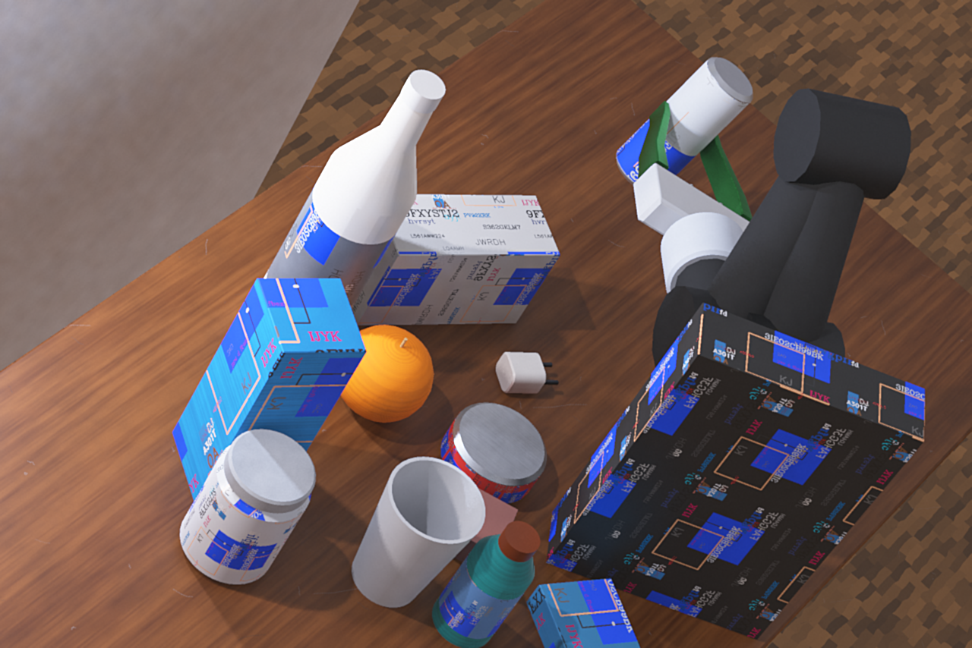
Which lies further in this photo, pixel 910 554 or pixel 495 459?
pixel 910 554

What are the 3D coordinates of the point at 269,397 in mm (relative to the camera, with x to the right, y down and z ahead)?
(-164, 56, 2345)

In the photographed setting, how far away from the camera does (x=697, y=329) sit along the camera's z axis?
2.377 m

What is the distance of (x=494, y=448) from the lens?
8.392ft

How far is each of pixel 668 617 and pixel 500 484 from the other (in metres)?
0.180

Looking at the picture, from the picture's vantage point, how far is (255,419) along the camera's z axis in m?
2.365

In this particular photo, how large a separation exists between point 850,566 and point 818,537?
130.7cm

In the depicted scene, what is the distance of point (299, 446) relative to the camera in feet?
7.775

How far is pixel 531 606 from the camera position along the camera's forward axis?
2507 mm

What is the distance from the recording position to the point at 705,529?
2496 millimetres

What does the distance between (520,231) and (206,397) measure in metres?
0.360

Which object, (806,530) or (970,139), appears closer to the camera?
(806,530)

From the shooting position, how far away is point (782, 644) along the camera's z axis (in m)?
3.650

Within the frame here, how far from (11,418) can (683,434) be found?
52.6 centimetres

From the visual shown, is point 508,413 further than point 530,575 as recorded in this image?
Yes

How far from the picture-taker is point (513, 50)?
2939 mm

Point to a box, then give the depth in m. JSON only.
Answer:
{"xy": [735, 472], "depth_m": 2.443}

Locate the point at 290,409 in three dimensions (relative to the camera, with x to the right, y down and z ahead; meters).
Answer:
(-0.150, 0.065, 2.368)
